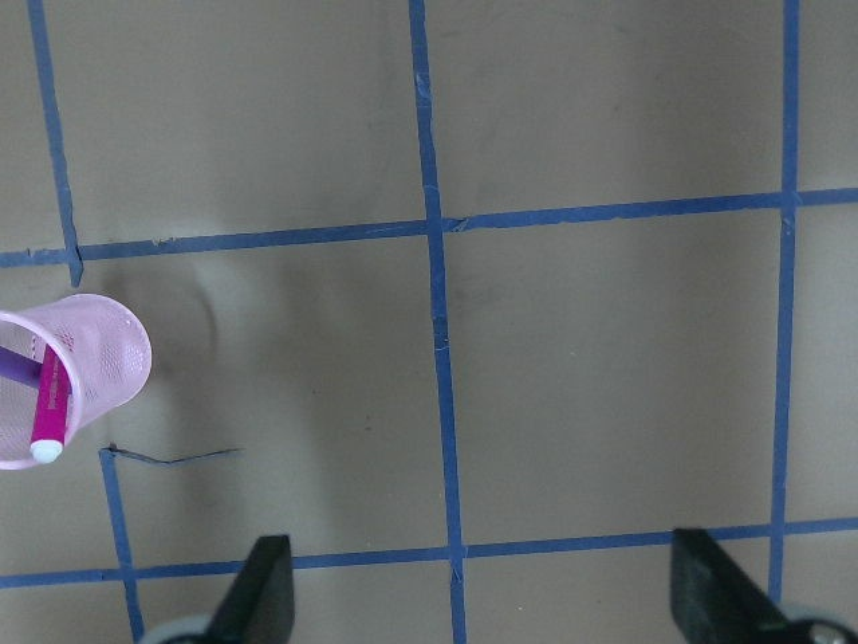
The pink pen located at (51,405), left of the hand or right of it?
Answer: I'm going with left.
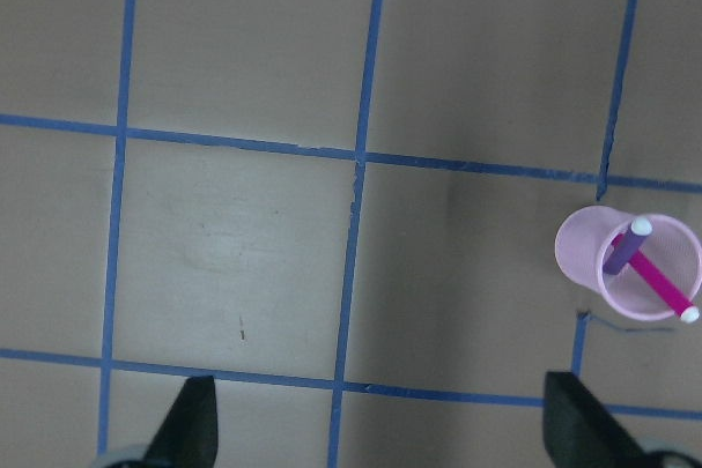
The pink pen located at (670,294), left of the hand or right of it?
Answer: I'm going with right.
